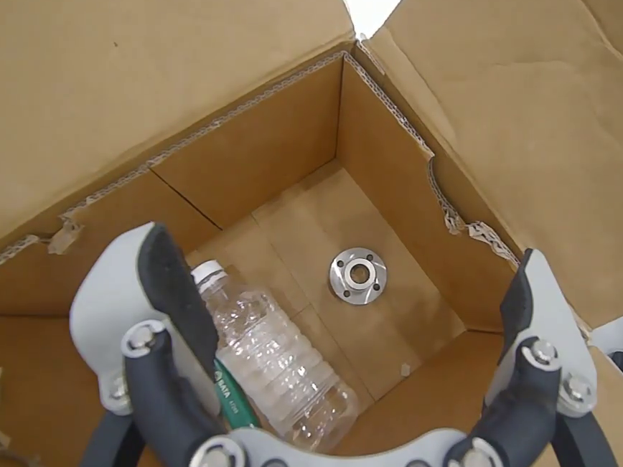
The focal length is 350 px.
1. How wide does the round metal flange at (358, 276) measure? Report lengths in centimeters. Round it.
About 6 cm.
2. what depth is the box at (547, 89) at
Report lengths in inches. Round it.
About 7 in.
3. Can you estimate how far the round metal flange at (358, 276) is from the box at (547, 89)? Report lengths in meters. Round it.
About 0.22 m.
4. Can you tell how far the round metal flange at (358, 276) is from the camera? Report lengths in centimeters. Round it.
About 34 cm.
